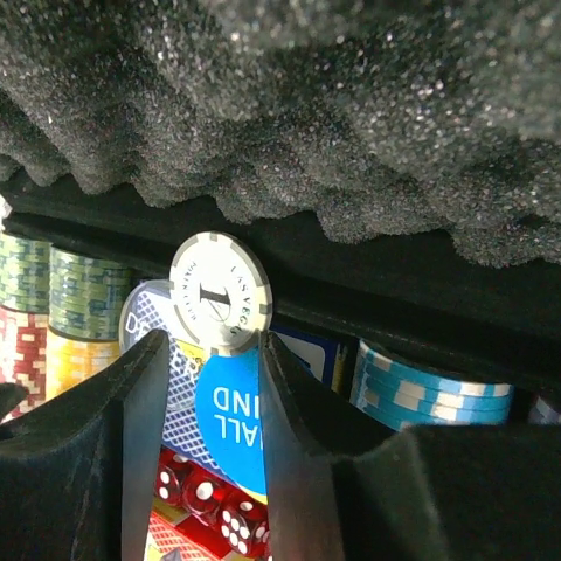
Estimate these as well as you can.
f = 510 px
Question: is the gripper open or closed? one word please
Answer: open

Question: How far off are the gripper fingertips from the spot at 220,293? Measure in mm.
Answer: 16 mm

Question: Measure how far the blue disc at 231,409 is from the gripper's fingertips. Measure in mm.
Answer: 30 mm

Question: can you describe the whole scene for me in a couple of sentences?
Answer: a gripper with dark fingers is reaching into what looks like a poker set case, with bumpy dark grey foam along the top. inside there are stacks of colored chips, a white chip with a 1 on it, a blue round button, a deck of cards with a blue patterned back and some red dice.

